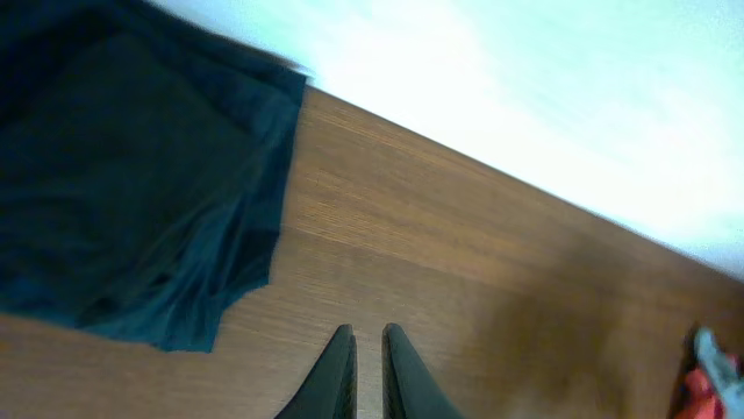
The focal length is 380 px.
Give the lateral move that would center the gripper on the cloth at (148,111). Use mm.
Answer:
Left by 158 mm.
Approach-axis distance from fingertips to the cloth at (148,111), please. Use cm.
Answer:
Roughly 19.6 cm.
